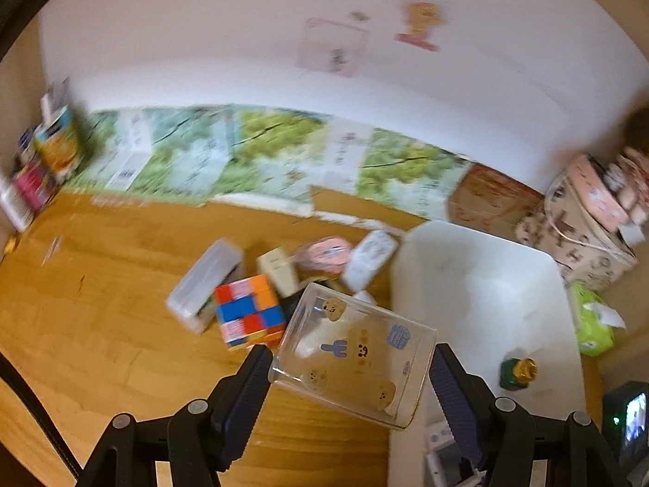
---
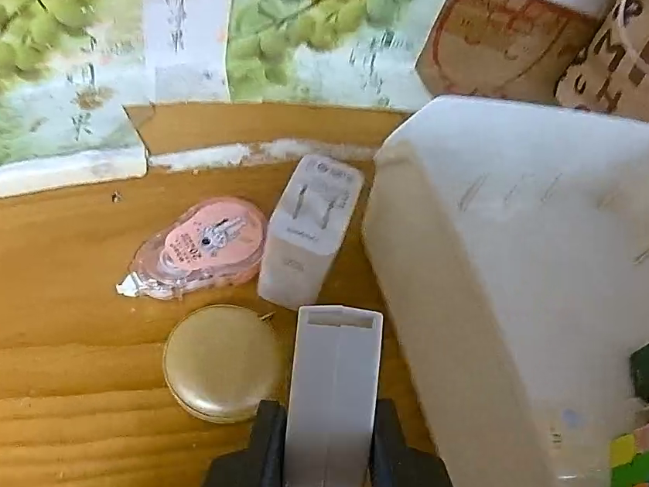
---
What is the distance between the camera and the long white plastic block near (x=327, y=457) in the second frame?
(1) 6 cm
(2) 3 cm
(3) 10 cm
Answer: (3)
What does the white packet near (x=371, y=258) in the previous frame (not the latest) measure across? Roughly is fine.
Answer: 4 cm
